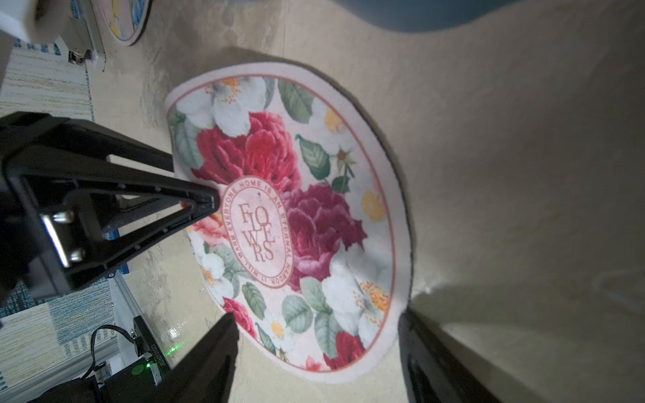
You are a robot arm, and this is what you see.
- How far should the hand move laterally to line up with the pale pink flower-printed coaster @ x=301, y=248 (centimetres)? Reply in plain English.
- With respect to the gripper tips, the lateral displacement of the pale pink flower-printed coaster @ x=301, y=248 is 1.0 centimetres to the left.
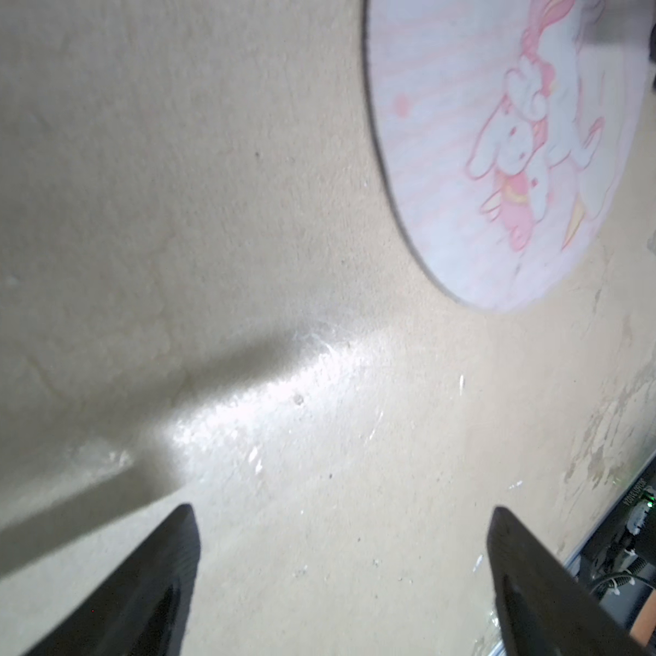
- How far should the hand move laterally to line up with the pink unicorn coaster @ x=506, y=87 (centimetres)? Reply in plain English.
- With respect to the gripper tips, the lateral displacement of the pink unicorn coaster @ x=506, y=87 is 5.4 centimetres to the right.
